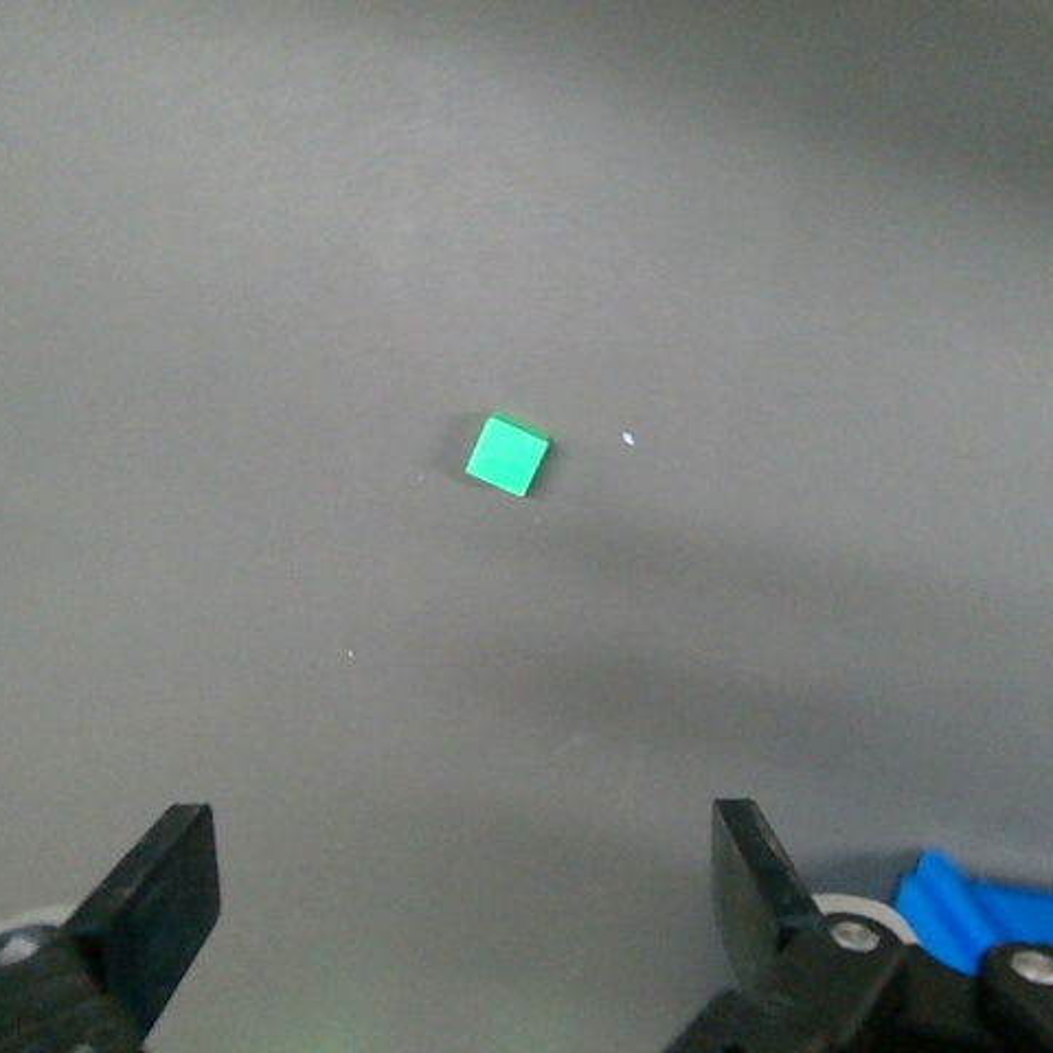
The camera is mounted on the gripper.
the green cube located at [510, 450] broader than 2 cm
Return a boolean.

true

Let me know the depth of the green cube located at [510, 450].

approximately 49.2 cm

